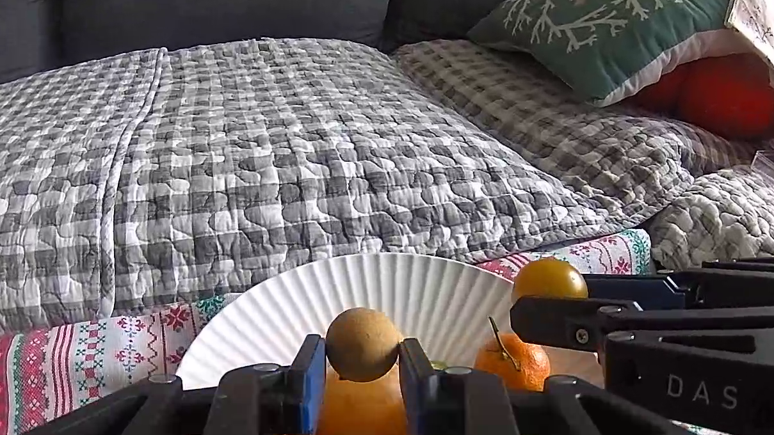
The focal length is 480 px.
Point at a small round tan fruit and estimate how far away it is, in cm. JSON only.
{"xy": [363, 343], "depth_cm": 14.7}
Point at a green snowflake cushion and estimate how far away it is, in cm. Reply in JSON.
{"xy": [612, 17], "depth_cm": 42.8}
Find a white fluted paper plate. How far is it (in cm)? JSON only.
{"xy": [375, 286], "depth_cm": 28.1}
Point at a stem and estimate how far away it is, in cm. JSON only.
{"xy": [513, 361], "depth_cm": 21.2}
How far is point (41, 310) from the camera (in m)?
0.261
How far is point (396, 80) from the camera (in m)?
0.590
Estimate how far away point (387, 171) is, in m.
0.351
